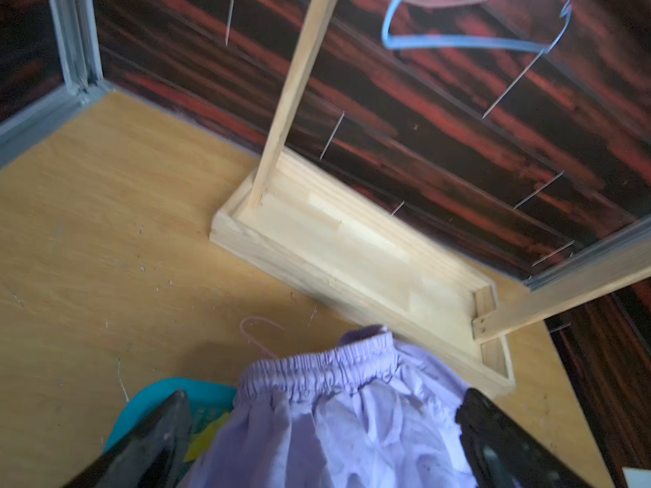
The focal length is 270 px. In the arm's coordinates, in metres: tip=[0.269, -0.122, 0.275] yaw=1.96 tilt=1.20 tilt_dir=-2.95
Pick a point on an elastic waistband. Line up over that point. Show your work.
Elastic waistband: at (320, 363)
Where the gripper would land: (232, 441)
Offset right in the image ≈ 0.066 m
Offset up in the image ≈ 0.056 m
Image right, in the arm's axes = (cos(yaw), sin(yaw)) = (cos(1.96), sin(1.96)) = (-0.379, 0.925)
Image up, in the arm's axes = (-sin(yaw), cos(yaw)) = (-0.925, -0.379)
Move = offset right × image right + offset up × image up = 0.066 × (-0.379, 0.925) + 0.056 × (-0.925, -0.379) = (-0.077, 0.040) m
New position = tip + move = (0.269, -0.122) + (-0.077, 0.040) = (0.192, -0.082) m
Length of the move = √((-0.077)² + 0.040²) = 0.087 m
Already lined up (within 0.02 m)? 0.087 ≥ 0.02, so no
